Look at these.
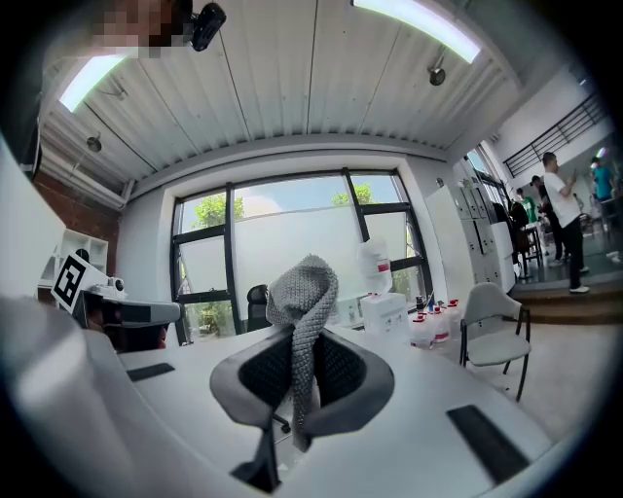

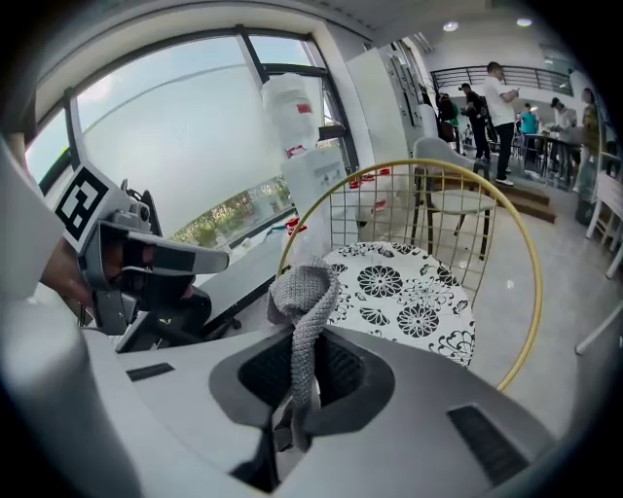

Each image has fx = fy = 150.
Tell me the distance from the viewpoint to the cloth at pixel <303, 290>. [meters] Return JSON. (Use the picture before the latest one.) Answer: {"estimate_m": 0.097}
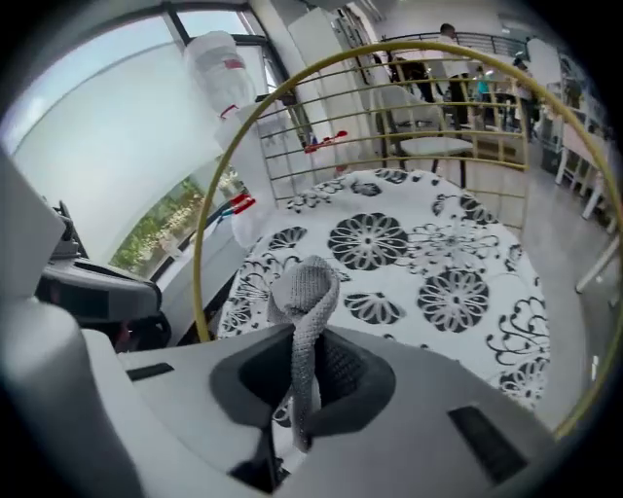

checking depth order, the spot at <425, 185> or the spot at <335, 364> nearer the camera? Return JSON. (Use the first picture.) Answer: {"estimate": "spot at <335, 364>"}
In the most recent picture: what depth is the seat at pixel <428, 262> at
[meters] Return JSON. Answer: {"estimate_m": 0.148}
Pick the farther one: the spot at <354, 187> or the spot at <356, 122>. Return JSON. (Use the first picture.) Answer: {"estimate": "spot at <354, 187>"}
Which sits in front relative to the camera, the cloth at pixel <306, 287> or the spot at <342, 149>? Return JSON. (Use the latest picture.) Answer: {"estimate": "cloth at pixel <306, 287>"}
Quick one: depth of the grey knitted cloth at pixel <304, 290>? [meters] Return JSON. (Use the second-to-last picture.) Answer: {"estimate_m": 0.097}
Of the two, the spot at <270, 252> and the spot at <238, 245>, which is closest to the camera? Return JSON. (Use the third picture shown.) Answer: {"estimate": "spot at <270, 252>"}
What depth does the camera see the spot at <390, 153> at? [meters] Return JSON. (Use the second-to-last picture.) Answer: {"estimate_m": 1.320}
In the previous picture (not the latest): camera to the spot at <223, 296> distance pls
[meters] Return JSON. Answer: {"estimate_m": 0.972}
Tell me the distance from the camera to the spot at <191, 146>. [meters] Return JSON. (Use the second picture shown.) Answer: {"estimate_m": 0.806}
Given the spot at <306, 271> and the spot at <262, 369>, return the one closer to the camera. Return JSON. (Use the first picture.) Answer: {"estimate": "spot at <262, 369>"}
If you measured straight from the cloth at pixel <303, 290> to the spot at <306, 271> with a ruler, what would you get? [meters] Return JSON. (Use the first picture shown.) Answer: {"estimate_m": 0.014}
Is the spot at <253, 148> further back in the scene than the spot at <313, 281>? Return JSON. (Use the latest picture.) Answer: {"estimate": true}
